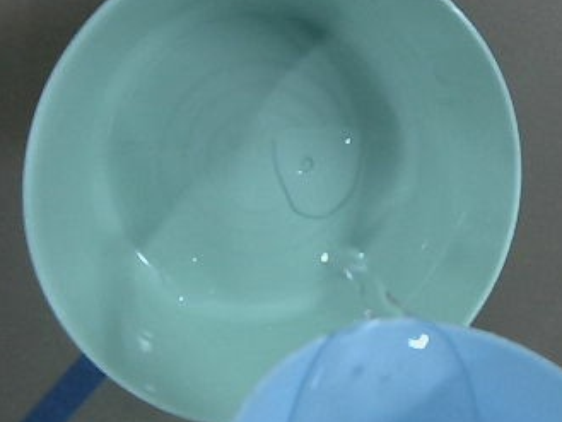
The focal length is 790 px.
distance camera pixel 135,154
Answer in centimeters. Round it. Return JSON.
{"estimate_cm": 22}
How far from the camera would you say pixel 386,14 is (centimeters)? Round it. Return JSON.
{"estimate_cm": 20}
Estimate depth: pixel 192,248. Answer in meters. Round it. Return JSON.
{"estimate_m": 0.23}
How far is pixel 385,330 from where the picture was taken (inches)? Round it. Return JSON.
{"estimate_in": 7}
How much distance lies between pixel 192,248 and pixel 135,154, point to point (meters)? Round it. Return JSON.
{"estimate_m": 0.03}
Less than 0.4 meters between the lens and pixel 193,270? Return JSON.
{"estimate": true}
